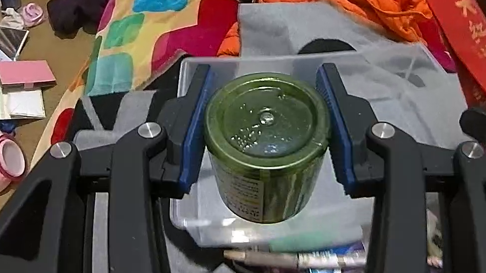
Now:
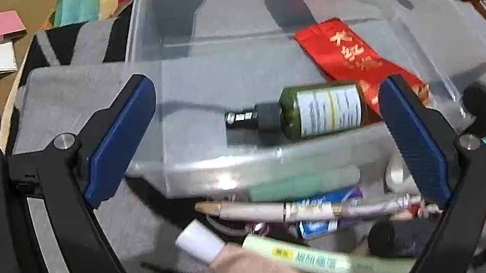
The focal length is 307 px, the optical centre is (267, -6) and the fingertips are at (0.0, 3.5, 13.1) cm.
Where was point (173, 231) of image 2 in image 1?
[203, 272]
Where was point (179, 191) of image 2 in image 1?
[210, 242]
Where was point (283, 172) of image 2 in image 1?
[298, 229]
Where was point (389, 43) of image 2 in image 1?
[397, 118]
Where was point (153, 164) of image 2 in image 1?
[190, 219]
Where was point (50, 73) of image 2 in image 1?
[95, 135]
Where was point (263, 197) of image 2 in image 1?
[281, 248]
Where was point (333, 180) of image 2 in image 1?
[339, 237]
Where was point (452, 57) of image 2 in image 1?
[451, 131]
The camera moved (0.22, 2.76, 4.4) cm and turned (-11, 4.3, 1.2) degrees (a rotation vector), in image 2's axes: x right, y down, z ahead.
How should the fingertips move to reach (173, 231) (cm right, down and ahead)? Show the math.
In image 1: (203, 272)
Lens distortion: too large to triangulate
Estimated depth ~ 14.3 cm
Right of the camera ~ -5.9 cm
Down from the camera ~ 14.9 cm
Offset = (right, down, depth) - fingertips = (-5.9, 14.9, 14.3) - (0.0, 3.5, 13.1) = (-5.9, 11.4, 1.2) cm
Between the fingers? no
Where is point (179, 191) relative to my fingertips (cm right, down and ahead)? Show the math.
In image 1: (210, 242)
Lens distortion: too large to triangulate
Estimated depth ~ 15.6 cm
Right of the camera ~ -5.5 cm
Down from the camera ~ 12.2 cm
Offset = (right, down, depth) - fingertips = (-5.5, 12.2, 15.6) - (0.0, 3.5, 13.1) = (-5.5, 8.7, 2.5) cm
Between the fingers? no
